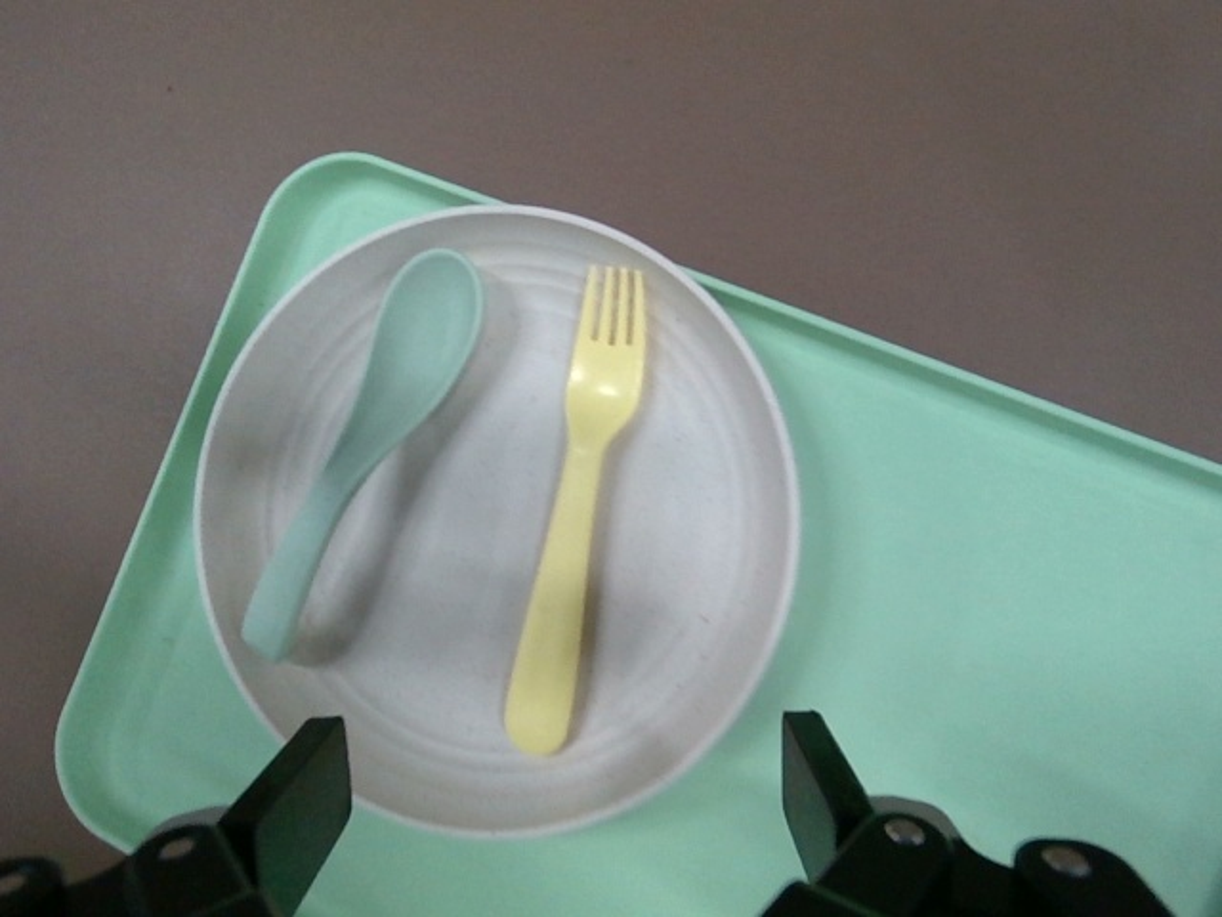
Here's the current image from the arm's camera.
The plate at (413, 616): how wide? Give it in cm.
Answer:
That'd be about 19.1 cm.
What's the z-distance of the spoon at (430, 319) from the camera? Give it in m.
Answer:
Around 0.243 m.
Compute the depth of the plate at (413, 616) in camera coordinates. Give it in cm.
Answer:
25.2 cm.
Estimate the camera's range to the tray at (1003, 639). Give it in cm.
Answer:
Somewhere near 22.6 cm.
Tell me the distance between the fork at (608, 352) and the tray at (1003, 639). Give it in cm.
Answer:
~15.1 cm
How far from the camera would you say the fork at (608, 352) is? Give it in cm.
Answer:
Approximately 23.7 cm.
